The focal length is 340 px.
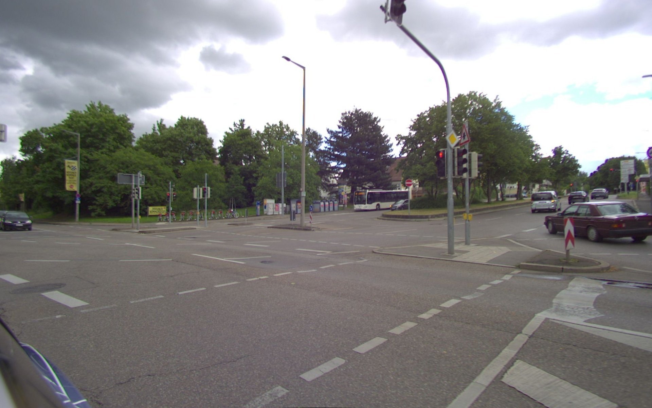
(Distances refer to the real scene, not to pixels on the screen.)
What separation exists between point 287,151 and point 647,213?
41701 millimetres

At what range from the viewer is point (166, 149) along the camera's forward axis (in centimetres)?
5359

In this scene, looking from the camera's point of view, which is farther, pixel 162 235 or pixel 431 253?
pixel 162 235

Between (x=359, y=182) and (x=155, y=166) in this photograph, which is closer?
(x=155, y=166)

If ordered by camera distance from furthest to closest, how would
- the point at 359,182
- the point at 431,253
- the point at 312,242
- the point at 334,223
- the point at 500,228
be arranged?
the point at 359,182
the point at 334,223
the point at 500,228
the point at 312,242
the point at 431,253

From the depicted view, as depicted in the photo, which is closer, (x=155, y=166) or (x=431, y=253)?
(x=431, y=253)

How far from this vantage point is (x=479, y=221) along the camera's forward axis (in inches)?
808

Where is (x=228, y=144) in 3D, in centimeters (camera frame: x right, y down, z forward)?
(-1668, -1018, 6075)

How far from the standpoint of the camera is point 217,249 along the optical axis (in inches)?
449

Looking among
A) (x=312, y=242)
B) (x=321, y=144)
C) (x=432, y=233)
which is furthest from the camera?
(x=321, y=144)

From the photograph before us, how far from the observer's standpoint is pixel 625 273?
21.9ft

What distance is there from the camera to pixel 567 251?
8568mm

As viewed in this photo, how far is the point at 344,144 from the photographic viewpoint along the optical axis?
60.2 m

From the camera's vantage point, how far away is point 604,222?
1130cm

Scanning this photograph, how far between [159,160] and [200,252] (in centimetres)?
4503

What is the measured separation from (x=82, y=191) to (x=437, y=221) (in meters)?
45.9

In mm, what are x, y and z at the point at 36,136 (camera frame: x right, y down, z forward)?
(-41012, -9304, 48870)

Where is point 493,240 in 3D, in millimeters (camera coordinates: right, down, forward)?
(5976, 1272, 11747)

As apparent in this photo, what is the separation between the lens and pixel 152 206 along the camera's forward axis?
41820 millimetres

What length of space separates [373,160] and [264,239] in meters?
48.3

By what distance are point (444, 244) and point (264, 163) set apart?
51395 mm

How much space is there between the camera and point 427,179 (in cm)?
3858

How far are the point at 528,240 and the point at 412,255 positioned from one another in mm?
5241
